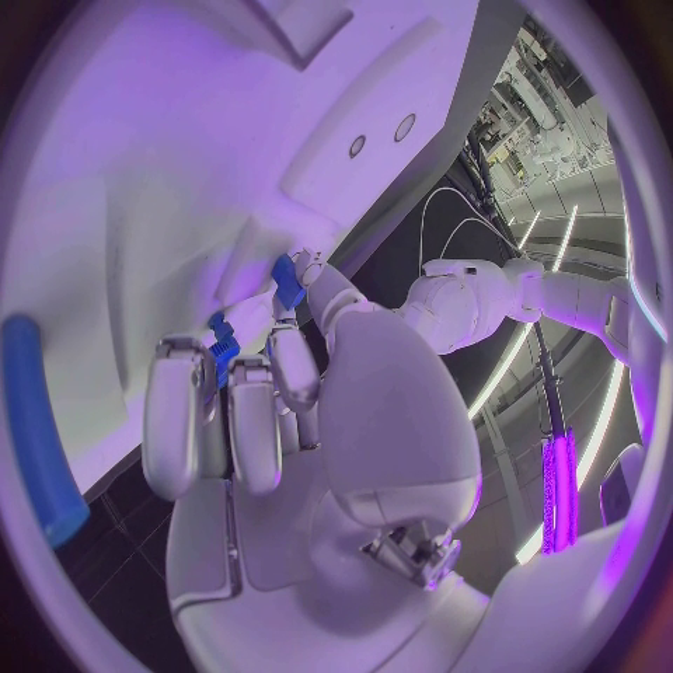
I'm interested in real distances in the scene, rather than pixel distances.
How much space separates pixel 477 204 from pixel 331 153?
0.700 metres

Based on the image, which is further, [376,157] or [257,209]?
[376,157]

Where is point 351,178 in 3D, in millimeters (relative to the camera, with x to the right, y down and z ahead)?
(15, -89, 116)

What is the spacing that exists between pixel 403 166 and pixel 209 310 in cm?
21.7

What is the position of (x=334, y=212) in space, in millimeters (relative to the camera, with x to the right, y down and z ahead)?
(3, -78, 138)

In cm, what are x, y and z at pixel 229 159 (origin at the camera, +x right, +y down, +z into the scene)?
(-3.5, -4.9, 5.0)

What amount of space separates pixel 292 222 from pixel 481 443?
324.6cm

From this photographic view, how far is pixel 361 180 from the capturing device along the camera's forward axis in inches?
5.03

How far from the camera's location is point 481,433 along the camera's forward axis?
213.7cm

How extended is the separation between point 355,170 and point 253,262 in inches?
3.34

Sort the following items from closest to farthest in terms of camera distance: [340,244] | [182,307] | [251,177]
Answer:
[251,177] → [182,307] → [340,244]

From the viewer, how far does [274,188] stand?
78mm

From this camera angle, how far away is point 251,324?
0.200 metres

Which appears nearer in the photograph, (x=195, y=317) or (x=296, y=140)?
(x=296, y=140)

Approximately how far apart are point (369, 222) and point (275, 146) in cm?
23.7

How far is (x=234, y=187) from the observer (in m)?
0.060

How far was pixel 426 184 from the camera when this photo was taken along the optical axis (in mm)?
358

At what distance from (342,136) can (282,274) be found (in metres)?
0.077

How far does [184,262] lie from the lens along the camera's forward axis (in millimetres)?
65

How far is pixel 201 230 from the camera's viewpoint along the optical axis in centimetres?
6.2

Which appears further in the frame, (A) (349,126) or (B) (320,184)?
(B) (320,184)

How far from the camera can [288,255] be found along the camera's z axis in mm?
128

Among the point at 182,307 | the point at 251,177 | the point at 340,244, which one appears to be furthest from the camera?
the point at 340,244
